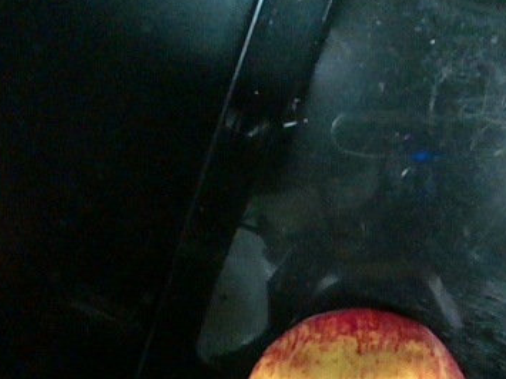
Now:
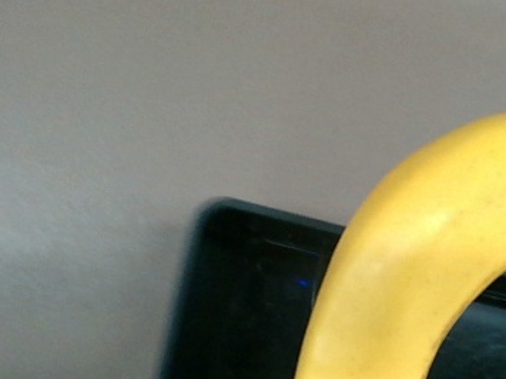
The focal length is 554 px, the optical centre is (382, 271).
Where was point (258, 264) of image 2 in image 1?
out of view
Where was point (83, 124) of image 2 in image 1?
out of view
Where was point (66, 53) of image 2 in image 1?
out of view
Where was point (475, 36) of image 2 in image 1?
out of view
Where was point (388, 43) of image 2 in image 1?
out of view
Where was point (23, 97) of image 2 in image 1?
out of view
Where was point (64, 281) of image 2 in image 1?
out of view
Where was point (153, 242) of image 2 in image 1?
out of view
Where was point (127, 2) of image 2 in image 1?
out of view
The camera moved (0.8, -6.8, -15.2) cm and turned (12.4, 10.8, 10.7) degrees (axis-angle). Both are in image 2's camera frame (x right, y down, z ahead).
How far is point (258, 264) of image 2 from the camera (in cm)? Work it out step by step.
In image 1: out of view, so can't triangulate
Depth by eye ≈ 31.6 cm
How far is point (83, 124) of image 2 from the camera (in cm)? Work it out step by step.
In image 1: out of view, so can't triangulate
Depth by eye ≈ 30.7 cm
